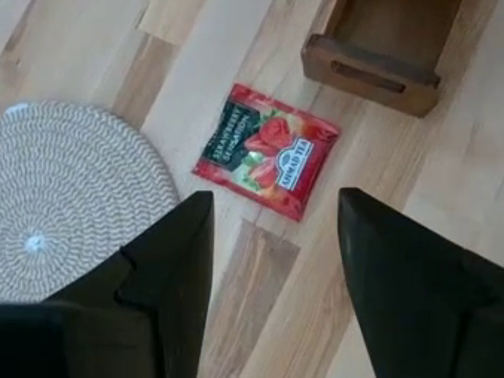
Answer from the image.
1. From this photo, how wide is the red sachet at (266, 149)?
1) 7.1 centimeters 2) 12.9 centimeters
1
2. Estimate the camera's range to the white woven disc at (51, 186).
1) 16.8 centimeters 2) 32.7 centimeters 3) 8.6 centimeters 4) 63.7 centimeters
2
